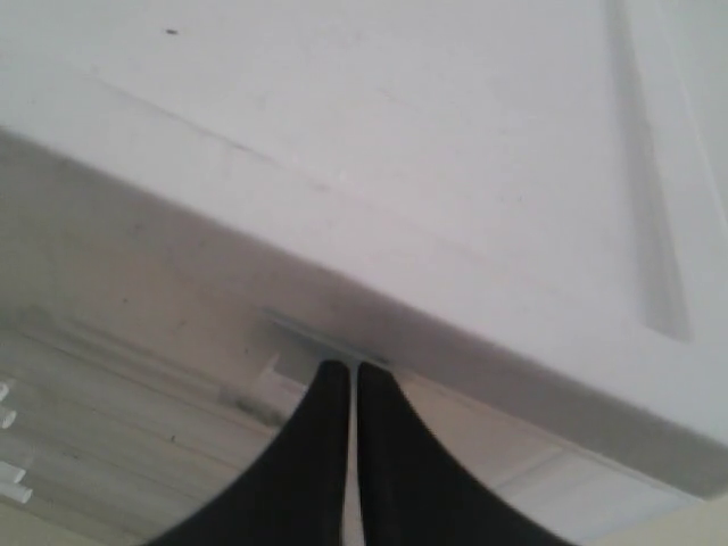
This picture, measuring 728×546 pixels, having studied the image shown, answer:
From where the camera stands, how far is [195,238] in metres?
0.095

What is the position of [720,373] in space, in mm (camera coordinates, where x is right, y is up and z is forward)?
(69, -24, 110)

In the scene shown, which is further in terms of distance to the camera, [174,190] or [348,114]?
[348,114]

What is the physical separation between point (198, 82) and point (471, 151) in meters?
0.063

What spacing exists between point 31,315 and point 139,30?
0.243 ft

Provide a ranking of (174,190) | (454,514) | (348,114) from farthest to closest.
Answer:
(348,114), (174,190), (454,514)

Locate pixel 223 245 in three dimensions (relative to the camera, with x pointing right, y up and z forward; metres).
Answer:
(-0.024, 0.001, 0.095)

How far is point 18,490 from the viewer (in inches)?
8.69

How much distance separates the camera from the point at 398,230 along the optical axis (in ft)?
0.336

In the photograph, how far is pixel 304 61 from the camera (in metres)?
0.134

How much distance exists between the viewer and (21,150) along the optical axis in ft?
0.295

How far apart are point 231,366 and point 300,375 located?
0.018 meters

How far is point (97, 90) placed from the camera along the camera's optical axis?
0.321 ft

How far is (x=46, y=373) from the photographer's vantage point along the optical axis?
16.1cm

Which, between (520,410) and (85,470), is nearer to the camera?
(520,410)

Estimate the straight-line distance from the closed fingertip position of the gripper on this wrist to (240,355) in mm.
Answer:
30

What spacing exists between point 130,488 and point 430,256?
17.6 cm

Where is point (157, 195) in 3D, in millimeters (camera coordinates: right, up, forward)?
(-33, 9, 91)

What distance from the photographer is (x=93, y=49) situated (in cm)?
11.5

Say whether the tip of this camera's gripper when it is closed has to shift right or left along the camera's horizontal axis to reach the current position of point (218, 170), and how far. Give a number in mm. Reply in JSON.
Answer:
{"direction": "left", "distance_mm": 24}

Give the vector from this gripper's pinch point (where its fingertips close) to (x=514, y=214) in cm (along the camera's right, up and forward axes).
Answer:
(3.4, 4.0, 0.5)

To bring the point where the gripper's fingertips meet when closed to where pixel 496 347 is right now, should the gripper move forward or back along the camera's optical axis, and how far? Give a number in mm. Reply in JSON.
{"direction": "back", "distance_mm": 24}

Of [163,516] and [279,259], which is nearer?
[279,259]

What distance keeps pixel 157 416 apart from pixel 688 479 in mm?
137

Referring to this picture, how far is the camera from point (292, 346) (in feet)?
0.400

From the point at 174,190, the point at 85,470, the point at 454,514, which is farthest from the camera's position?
the point at 85,470

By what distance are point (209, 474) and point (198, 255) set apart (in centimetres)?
12.1
